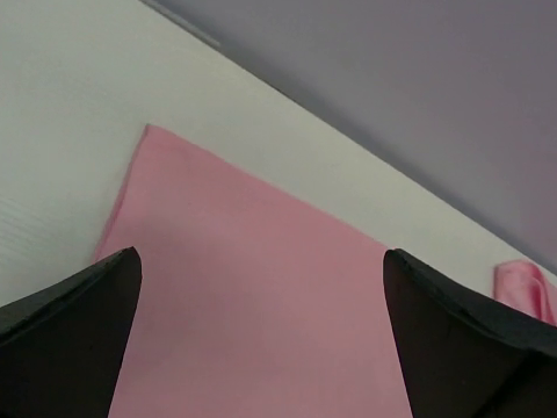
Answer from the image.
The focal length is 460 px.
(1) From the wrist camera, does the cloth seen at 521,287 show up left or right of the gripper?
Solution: right
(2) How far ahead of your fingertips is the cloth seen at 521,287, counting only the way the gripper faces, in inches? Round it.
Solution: 6 inches
